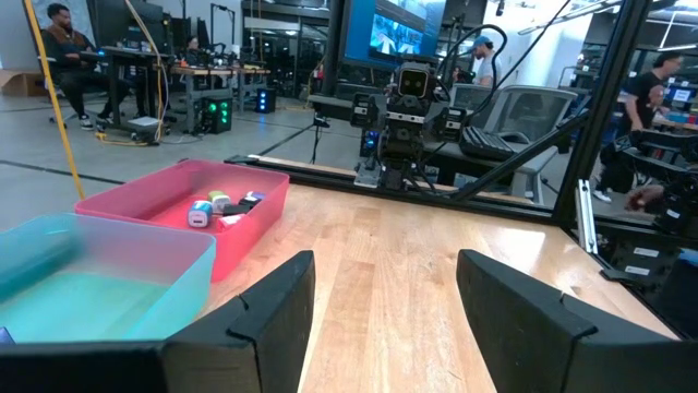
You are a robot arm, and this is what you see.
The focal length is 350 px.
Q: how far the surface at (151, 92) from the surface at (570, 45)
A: Approx. 5.056 m.
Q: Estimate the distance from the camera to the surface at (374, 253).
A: Approx. 0.531 m.
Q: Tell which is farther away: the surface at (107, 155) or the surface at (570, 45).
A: The surface at (570, 45).
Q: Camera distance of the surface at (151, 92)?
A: Approx. 3.930 m.
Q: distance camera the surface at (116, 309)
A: Approx. 0.353 m.
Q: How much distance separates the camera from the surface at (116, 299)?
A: Approx. 0.366 m.
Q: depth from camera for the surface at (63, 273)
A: Approx. 0.393 m.
